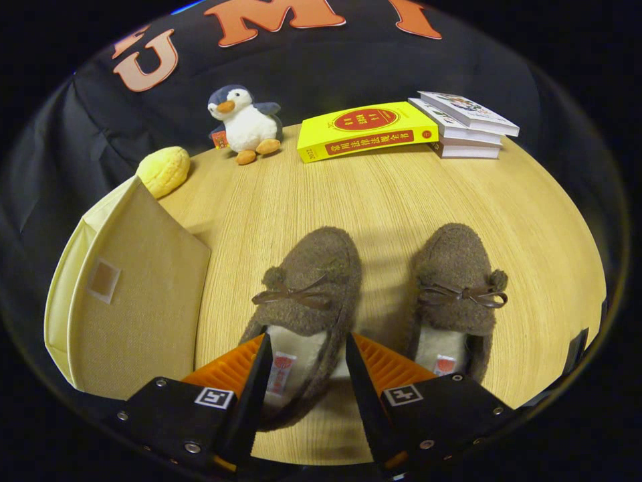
- Of the yellow bun-shaped toy near (164, 170) and the spot at (213, 128), which one is farther from the camera? Tell me briefly.
- Farther: the spot at (213, 128)
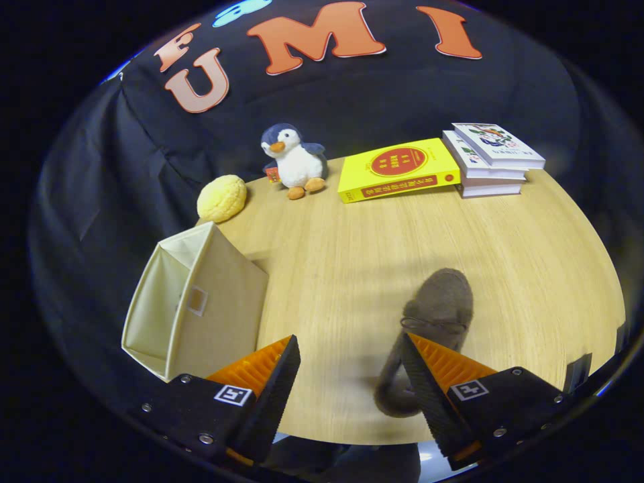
- Of the grey shoe near (433, 322) and the beige storage box near (194, 309), which one is farther from the camera? Tell me briefly.
- Farther: the beige storage box
